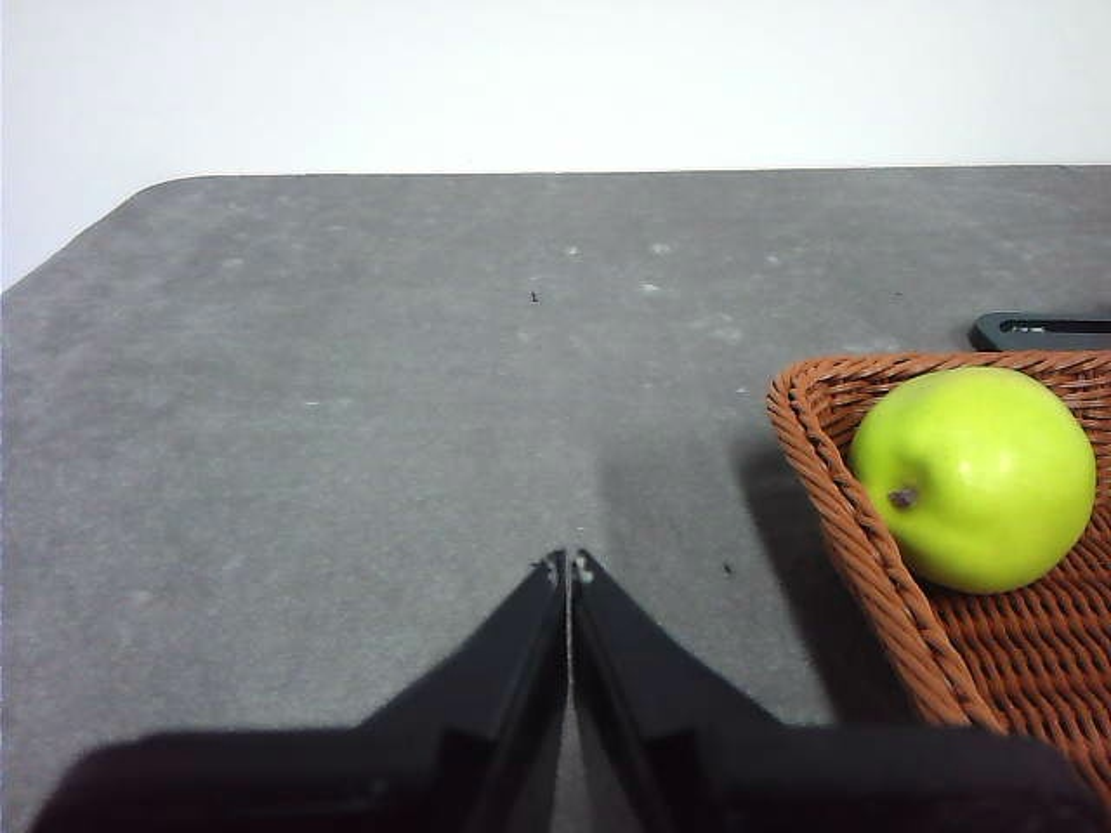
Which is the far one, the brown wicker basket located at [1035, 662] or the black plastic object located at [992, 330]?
the black plastic object
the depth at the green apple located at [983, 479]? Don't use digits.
twenty-three centimetres
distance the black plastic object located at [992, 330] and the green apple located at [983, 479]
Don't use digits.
twenty-six centimetres
